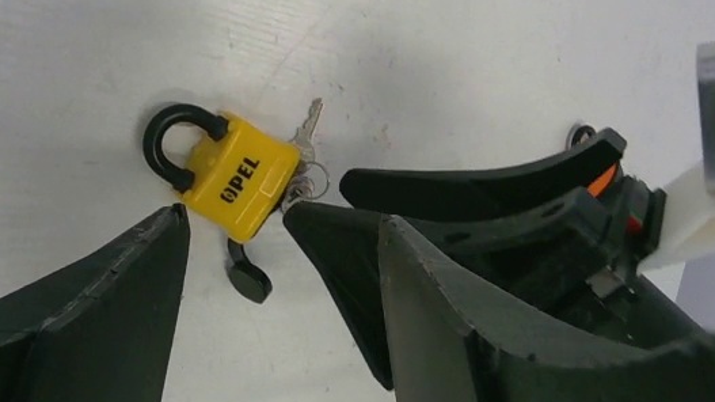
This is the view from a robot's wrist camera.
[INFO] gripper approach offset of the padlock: 6.6 centimetres.
